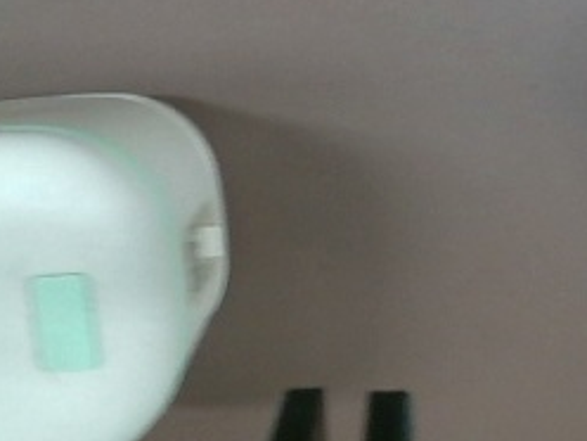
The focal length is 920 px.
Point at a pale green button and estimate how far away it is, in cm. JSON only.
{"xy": [67, 342], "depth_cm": 39.2}
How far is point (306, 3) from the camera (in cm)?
54.8
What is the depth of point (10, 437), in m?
0.40
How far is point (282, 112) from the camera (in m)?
0.56
